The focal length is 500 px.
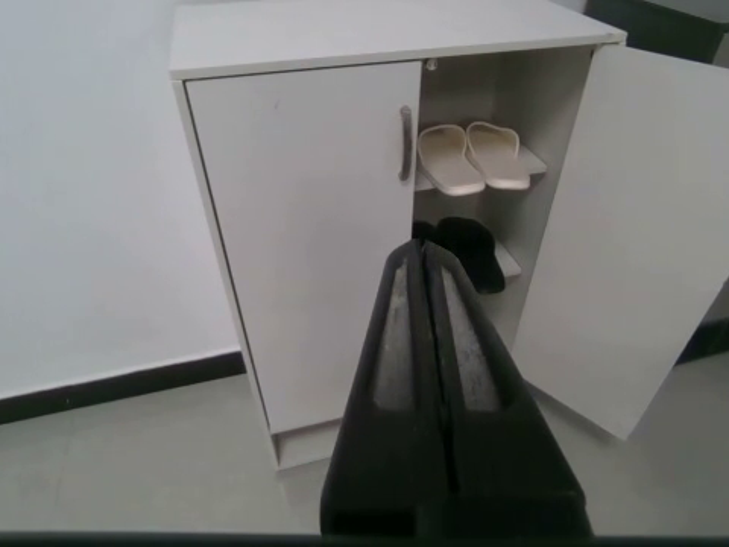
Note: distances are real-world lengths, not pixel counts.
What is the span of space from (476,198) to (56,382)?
98.6 centimetres

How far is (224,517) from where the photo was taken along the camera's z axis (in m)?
0.97

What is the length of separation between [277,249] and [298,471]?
1.914ft

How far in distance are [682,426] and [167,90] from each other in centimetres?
127.1

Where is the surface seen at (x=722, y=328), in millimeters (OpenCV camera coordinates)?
(899, 140, 1207)

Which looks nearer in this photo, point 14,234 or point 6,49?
point 6,49

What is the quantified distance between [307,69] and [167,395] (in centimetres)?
90.2

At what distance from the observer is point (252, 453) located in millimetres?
1061

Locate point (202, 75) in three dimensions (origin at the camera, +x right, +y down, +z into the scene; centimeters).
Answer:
(-15.8, -19.4, 49.3)

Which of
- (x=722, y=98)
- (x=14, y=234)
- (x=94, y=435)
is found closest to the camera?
(x=722, y=98)

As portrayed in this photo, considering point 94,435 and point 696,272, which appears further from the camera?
point 94,435

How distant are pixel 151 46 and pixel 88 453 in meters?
0.83

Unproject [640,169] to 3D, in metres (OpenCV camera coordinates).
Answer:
(0.367, -0.139, 0.648)

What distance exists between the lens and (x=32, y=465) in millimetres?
1045

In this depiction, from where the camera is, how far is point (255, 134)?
548 mm

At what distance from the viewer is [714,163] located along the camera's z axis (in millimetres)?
580

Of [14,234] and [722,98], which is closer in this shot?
[722,98]

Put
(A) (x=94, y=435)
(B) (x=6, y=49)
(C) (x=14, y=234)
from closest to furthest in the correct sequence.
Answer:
(B) (x=6, y=49) < (C) (x=14, y=234) < (A) (x=94, y=435)

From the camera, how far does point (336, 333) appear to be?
0.79 m

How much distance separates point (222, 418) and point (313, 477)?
0.835 ft

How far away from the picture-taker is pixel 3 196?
818 millimetres

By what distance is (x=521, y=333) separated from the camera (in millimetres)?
945

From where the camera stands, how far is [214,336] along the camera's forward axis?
112.7cm
